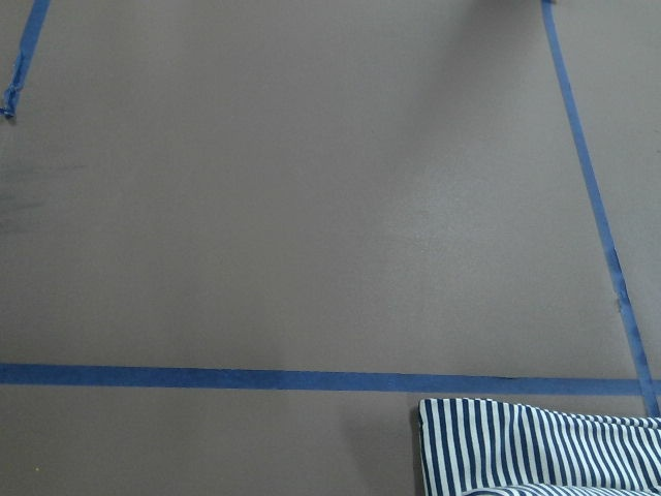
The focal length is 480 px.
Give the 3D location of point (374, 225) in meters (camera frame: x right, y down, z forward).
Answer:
(0.027, -0.016, 0.304)

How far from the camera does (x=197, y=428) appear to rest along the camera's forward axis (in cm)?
24.1

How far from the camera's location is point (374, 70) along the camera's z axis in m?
0.358

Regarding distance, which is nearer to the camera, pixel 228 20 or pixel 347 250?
pixel 347 250

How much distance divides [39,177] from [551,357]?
0.319 meters

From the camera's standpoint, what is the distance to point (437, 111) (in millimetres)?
353

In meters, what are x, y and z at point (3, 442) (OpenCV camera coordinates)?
(-0.153, 0.090, 0.222)

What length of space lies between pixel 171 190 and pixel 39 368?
0.118m

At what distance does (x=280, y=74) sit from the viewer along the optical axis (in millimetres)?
341

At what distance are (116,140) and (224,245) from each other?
0.097 meters

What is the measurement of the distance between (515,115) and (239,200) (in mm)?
223

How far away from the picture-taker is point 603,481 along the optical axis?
0.259 m

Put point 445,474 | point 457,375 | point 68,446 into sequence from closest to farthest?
point 68,446 < point 445,474 < point 457,375

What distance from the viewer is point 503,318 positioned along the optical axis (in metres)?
0.292

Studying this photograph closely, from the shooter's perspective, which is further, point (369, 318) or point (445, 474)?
point (369, 318)

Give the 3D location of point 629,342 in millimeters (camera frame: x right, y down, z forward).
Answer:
(189, 58, 304)

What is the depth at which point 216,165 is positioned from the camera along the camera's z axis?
302mm

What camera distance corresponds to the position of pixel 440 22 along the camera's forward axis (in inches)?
15.53

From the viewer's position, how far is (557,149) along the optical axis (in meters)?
0.360

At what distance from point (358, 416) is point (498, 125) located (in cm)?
23.6

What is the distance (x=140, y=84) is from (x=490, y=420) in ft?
0.975

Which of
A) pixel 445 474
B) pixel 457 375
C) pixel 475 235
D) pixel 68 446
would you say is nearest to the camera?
pixel 68 446

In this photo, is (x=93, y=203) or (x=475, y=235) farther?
(x=475, y=235)
